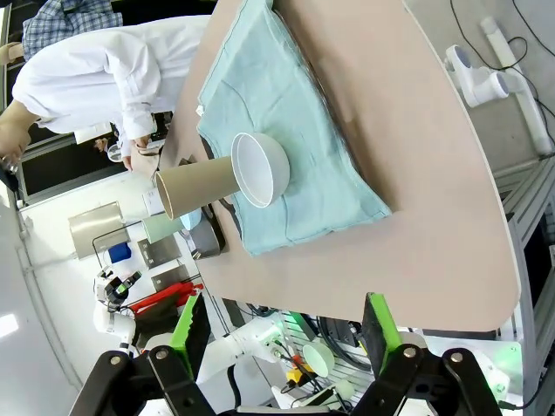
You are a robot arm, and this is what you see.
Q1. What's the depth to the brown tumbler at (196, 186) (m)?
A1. 0.509 m

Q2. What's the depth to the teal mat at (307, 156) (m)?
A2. 0.418 m

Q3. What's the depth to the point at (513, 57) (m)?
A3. 0.736 m

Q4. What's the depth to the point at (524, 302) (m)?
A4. 0.354 m

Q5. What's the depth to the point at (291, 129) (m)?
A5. 0.429 m

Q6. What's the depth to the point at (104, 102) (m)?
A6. 0.837 m

